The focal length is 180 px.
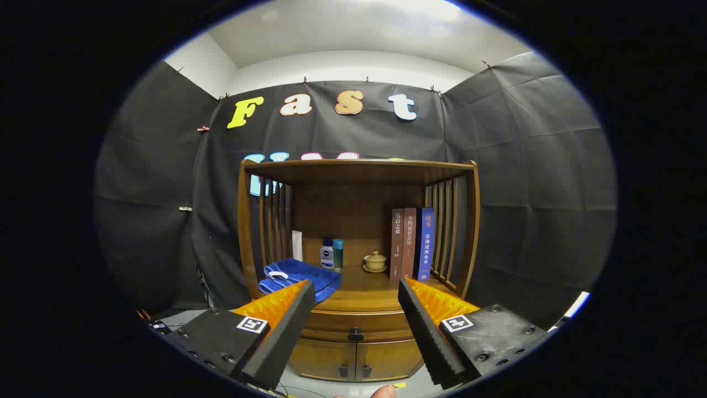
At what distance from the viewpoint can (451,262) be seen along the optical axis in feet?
1.47

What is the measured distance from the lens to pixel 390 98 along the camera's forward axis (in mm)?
1101

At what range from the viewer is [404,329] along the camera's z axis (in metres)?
0.34

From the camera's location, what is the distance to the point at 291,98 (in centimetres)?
105.3

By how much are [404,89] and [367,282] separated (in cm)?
152.1

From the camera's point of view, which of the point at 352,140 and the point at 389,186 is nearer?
the point at 389,186

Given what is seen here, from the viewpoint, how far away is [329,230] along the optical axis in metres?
0.70

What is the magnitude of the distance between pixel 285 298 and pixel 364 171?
1.258 ft

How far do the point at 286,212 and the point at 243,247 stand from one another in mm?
322

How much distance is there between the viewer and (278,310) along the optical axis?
0.282 feet

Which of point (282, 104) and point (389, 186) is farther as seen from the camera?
point (282, 104)

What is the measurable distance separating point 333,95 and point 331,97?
23 mm

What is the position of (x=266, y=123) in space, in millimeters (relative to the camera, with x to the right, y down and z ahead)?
(-638, -664, 1025)

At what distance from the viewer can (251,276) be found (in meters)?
0.36

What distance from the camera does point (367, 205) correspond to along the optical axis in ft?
2.29

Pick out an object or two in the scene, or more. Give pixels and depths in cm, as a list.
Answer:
- closed drawer (356, 322): 34.3 cm

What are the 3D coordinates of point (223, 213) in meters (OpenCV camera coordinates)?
(-0.900, 0.052, 0.978)

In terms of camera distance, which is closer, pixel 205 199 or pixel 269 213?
pixel 269 213
